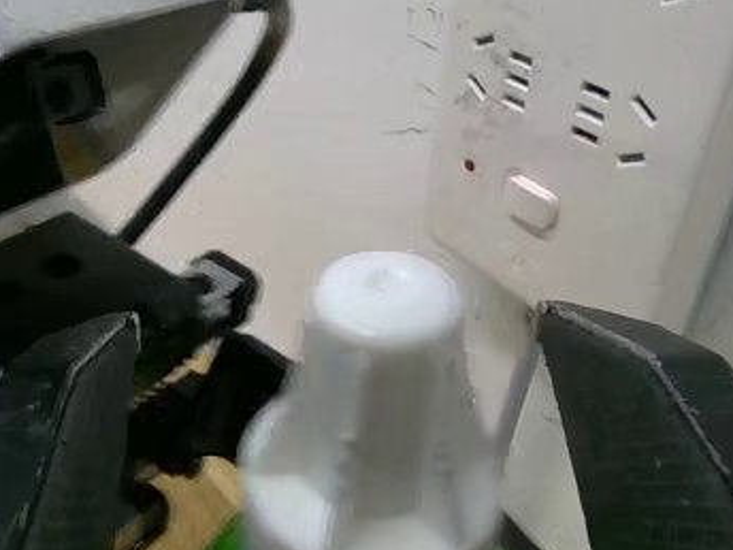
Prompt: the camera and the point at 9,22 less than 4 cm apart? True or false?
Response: false

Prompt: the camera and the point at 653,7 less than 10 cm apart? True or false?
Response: false

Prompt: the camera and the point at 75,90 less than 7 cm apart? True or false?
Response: false

